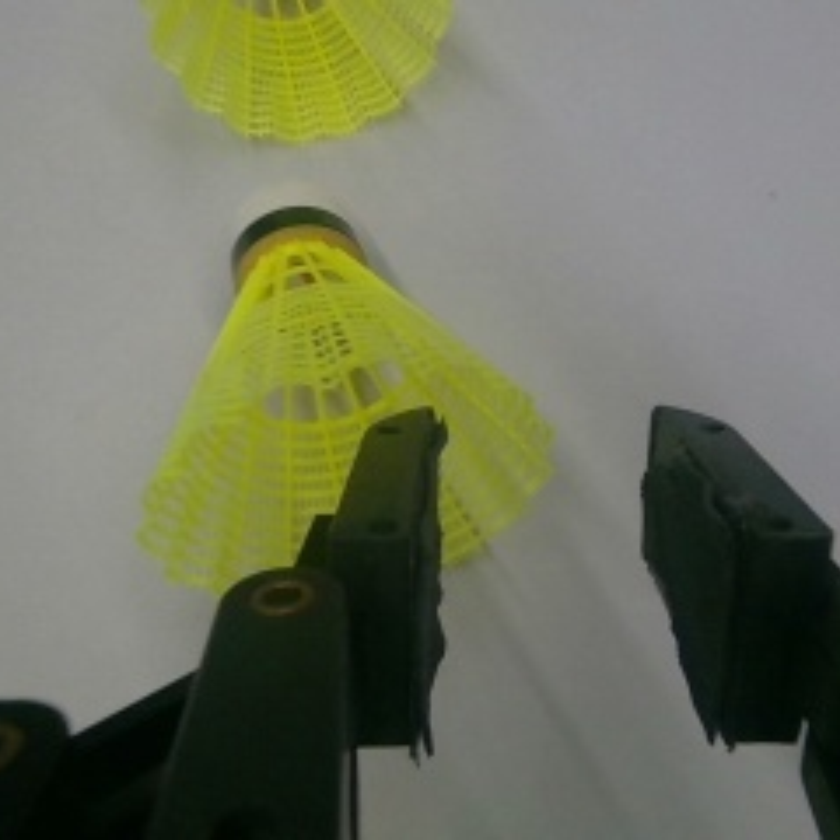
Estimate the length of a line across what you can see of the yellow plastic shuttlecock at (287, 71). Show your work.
True span ≈ 5.7 cm
Edge pixels: (173, 71), (428, 71)
Span in pixels = 428 - 173 = 255 px
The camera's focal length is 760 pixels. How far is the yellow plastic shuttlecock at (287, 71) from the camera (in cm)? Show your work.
Depth = focal length × true span / span in pixels = 760 × 5.7 / 255 = 17.0 cm
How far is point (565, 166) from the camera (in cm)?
18.7
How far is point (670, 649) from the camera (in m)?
0.15
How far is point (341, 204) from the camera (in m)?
0.18
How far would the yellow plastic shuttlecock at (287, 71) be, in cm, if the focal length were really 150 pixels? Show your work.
Depth = focal length × true span / span in pixels = 150 × 5.7 / 255 = 3.4 cm
